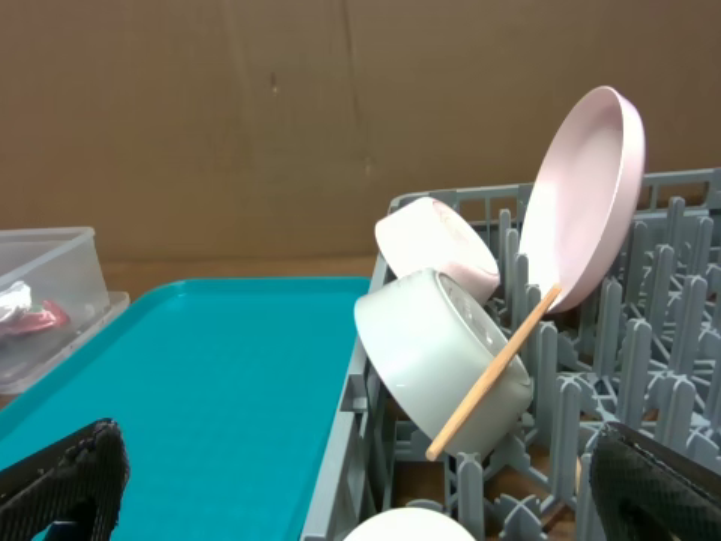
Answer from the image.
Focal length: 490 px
Operator: please estimate depth for the spot at (353, 248)
[a] 0.66 meters
[b] 0.07 meters
[c] 0.32 meters
[d] 0.15 meters
Robot: [a]
Operator: At what distance from the camera does the spot at (410, 269) appear?
[a] 0.64 meters
[b] 0.37 meters
Robot: [b]
Operator: Check whether the spot at (633, 460) lies at a greater depth than the spot at (485, 486).
[a] No
[b] Yes
Robot: [a]
Operator: How far into the scene is the spot at (274, 251), counting from the camera?
[a] 0.69 meters
[b] 0.38 meters
Robot: [a]
Operator: The spot at (443, 295) — depth?
[a] 0.52 meters
[b] 0.26 meters
Robot: [b]
Operator: Estimate how far from the lens the spot at (293, 501) is.
[a] 0.22 meters
[b] 0.63 meters
[c] 0.31 meters
[d] 0.44 meters
Robot: [c]
